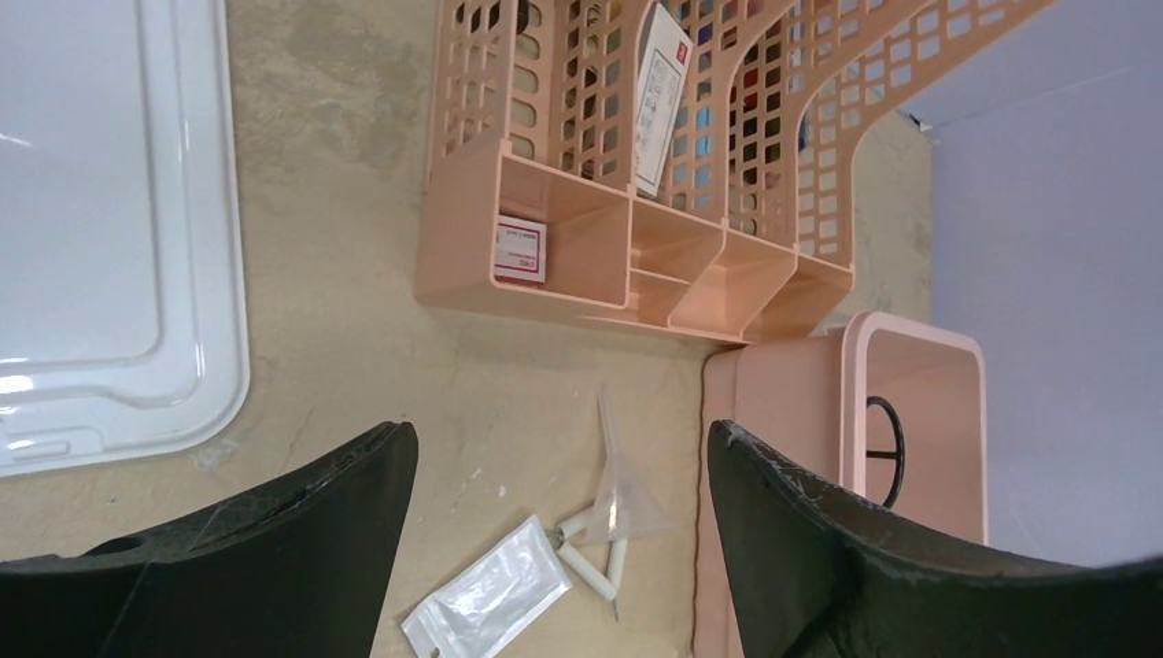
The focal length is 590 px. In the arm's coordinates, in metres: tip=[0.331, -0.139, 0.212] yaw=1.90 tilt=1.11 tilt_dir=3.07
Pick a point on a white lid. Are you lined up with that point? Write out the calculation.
White lid: at (122, 311)
Where the gripper would land if lowered straight down: (333, 422)
Error right in the image ≈ -0.090 m
Error up in the image ≈ 0.045 m
Image right, in the arm's axes = (cos(yaw), sin(yaw)) = (cos(1.90), sin(1.90)) = (-0.323, 0.946)
Image up, in the arm's axes = (-sin(yaw), cos(yaw)) = (-0.946, -0.323)
Move = error right × image right + error up × image up = -0.090 × (-0.323, 0.946) + 0.045 × (-0.946, -0.323) = (-0.013, -0.100) m
Goal = tip + move = (0.331, -0.139) + (-0.013, -0.100) = (0.318, -0.239) m
Distance to move = √((-0.013)² + (-0.100)²) = 0.101 m
Lined up (within 0.02 m)? 0.101 ≥ 0.02, so no
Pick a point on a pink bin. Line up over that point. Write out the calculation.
Pink bin: at (789, 387)
Where the gripper would land if lowered straight down: (333, 422)
Error right in the image ≈ 0.268 m
Error up in the image ≈ 0.025 m
Image right, in the arm's axes = (cos(yaw), sin(yaw)) = (cos(1.90), sin(1.90)) = (-0.323, 0.946)
Image up, in the arm's axes = (-sin(yaw), cos(yaw)) = (-0.946, -0.323)
Move = error right × image right + error up × image up = 0.268 × (-0.323, 0.946) + 0.025 × (-0.946, -0.323) = (-0.110, 0.245) m
Goal = tip + move = (0.331, -0.139) + (-0.110, 0.245) = (0.221, 0.106) m
Distance to move = √((-0.110)² + 0.245²) = 0.269 m
Lined up already (within 0.02 m)? 0.269 ≥ 0.02, so no
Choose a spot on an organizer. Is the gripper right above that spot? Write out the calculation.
Organizer: at (764, 130)
Where the gripper would land if lowered straight down: (333, 422)
Error right in the image ≈ 0.280 m
Error up in the image ≈ 0.220 m
Image right, in the arm's axes = (cos(yaw), sin(yaw)) = (cos(1.90), sin(1.90)) = (-0.323, 0.946)
Image up, in the arm's axes = (-sin(yaw), cos(yaw)) = (-0.946, -0.323)
Move = error right × image right + error up × image up = 0.280 × (-0.323, 0.946) + 0.220 × (-0.946, -0.323) = (-0.299, 0.194) m
Goal = tip + move = (0.331, -0.139) + (-0.299, 0.194) = (0.032, 0.055) m
Distance to move = √((-0.299)² + 0.194²) = 0.356 m
Lined up (within 0.02 m)? 0.356 ≥ 0.02, so no
